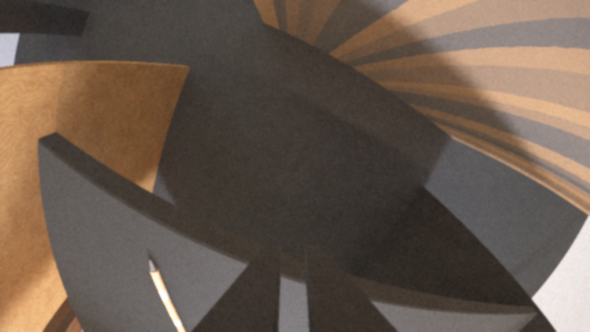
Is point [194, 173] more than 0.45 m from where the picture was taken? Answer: yep
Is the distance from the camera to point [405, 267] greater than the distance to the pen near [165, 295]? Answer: yep
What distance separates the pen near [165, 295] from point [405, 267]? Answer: around 1.077 m
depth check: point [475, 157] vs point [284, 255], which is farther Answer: point [475, 157]
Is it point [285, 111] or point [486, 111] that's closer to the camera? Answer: point [486, 111]
